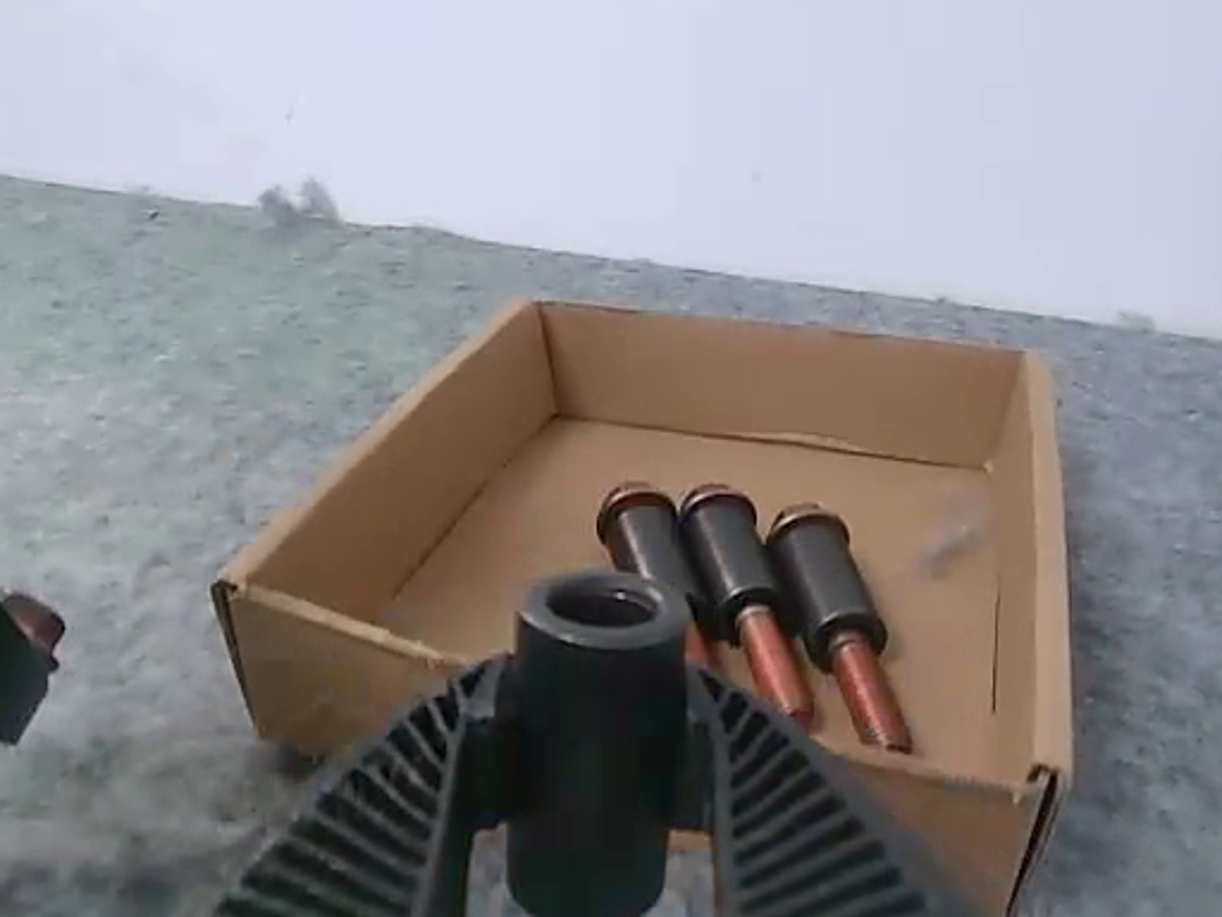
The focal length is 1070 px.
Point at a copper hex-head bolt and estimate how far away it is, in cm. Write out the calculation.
Location: (841, 624)
Edge pixels: (805, 646), (881, 617)
Apparent size = √((881 - 805)² + (646 - 617)²) = 81 px
Actual size ≈ 1.8 cm
Distance = focal length × actual size / apparent size = 1070 × 1.8 / 81 = 23.8 cm
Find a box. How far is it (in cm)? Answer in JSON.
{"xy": [380, 586], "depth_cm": 26.1}
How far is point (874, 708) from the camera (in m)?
0.22
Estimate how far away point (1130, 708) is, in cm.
23.9
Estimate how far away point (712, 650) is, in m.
0.25
